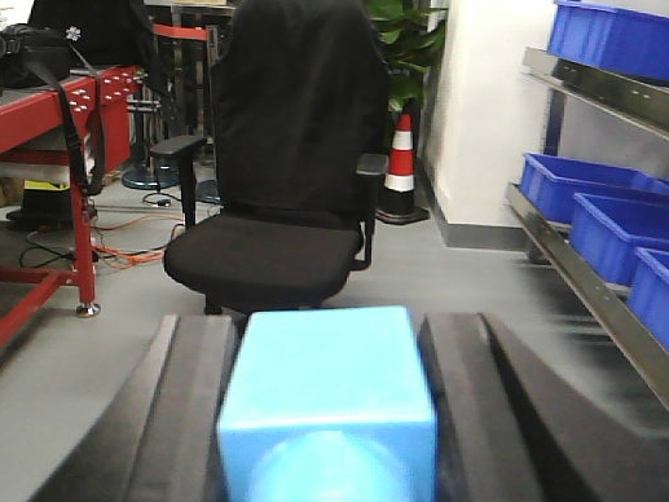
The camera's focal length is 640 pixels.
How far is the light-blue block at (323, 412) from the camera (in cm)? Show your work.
Physical size ≈ 2.8 cm
Opposite edges: (220, 412), (435, 412)
Size in the image = 435 − 220 = 215 px
Distance = focal length × physical size ÷ size in the image = 640 × 2.8 ÷ 215 = 8.3 cm
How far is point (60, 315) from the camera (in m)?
2.149
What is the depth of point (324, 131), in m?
1.931
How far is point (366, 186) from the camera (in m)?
1.810
